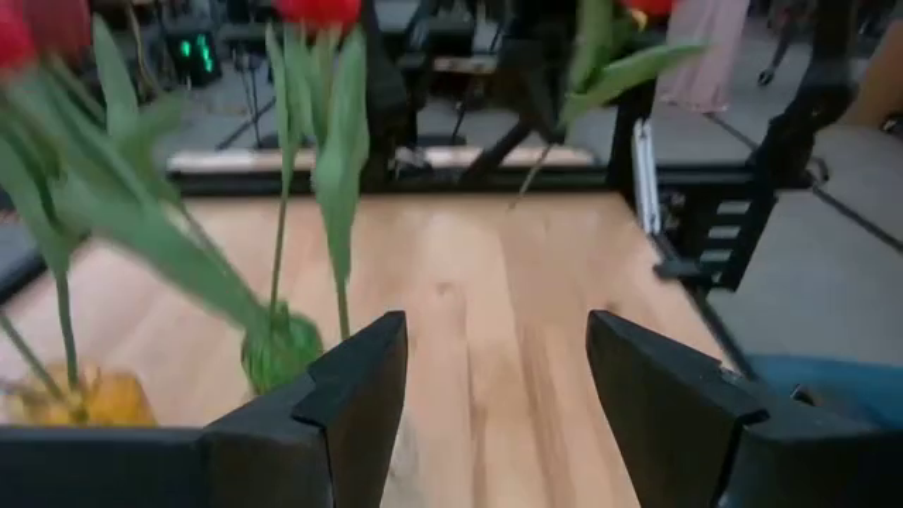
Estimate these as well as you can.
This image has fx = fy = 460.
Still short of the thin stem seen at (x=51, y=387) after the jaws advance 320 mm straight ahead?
Nope.
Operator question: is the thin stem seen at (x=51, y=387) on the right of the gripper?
Nope.
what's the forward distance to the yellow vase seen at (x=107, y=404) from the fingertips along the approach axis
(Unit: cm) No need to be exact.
13 cm.
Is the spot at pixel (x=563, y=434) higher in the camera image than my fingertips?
Nope.
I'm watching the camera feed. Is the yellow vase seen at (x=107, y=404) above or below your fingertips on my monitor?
Below.
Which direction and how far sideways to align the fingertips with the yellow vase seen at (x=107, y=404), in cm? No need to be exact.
Left 22 cm.
